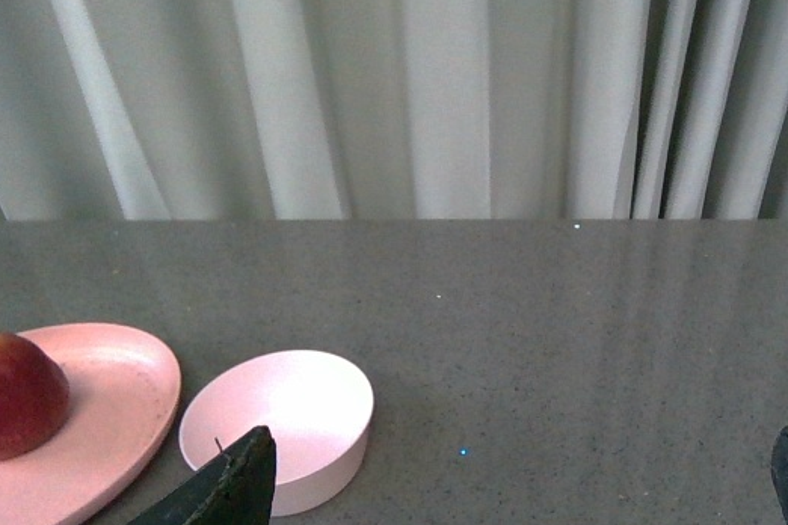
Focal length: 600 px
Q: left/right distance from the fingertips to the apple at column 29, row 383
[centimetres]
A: 30 centimetres to the left.
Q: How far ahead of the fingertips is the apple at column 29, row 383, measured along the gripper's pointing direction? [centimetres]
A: 24 centimetres.
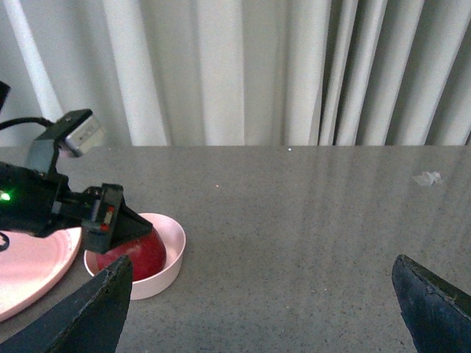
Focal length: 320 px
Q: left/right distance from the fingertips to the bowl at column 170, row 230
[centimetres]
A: 10 centimetres to the left.
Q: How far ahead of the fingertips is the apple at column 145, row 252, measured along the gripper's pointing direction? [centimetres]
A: 20 centimetres.
